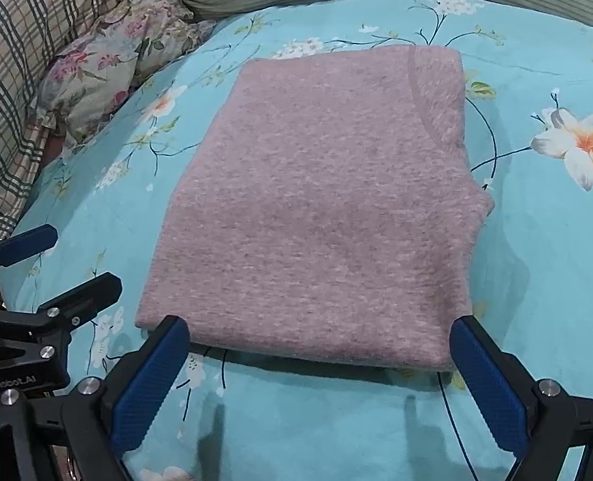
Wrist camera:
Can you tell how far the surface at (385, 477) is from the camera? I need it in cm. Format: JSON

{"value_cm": 13.6}

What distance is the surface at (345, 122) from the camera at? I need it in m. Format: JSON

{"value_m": 0.249}

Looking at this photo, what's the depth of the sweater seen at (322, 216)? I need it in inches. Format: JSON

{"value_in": 8.3}

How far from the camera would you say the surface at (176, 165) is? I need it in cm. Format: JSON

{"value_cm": 35.2}

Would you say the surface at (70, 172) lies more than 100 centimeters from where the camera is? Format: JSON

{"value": false}

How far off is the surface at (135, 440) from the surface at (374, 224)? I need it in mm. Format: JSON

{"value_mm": 169}

